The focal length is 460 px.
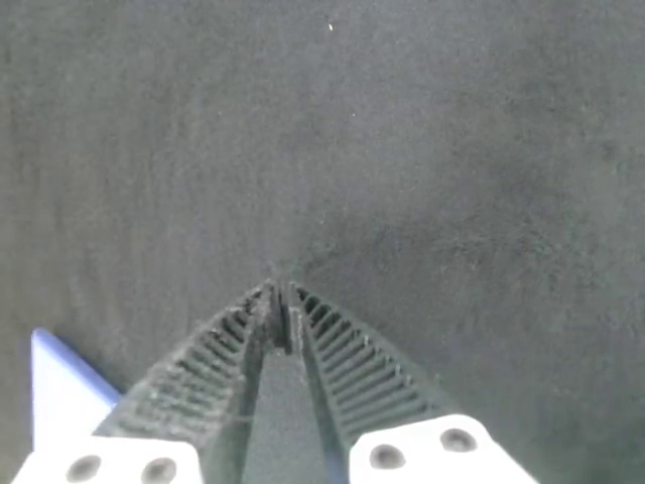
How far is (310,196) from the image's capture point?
0.143m

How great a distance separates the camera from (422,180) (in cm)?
14.5

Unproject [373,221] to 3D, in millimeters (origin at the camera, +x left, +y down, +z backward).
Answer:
(-18, -4, -144)

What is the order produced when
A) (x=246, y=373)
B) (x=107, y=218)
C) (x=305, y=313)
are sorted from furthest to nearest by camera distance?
1. (x=107, y=218)
2. (x=305, y=313)
3. (x=246, y=373)

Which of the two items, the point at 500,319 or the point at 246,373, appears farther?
the point at 500,319

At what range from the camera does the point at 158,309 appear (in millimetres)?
140

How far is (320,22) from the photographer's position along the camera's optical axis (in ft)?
0.474

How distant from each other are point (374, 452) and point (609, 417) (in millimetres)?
114

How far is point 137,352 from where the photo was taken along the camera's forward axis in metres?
0.139

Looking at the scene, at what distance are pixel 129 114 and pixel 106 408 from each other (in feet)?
0.285

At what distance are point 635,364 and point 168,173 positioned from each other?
0.526 ft

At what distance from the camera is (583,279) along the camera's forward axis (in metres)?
0.147

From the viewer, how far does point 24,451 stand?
137 mm

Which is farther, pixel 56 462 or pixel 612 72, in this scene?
pixel 612 72

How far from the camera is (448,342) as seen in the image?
0.145 metres

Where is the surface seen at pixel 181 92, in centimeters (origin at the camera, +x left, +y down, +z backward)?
(4.2, -4.4, -14.1)

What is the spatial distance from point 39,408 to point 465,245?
13.6cm
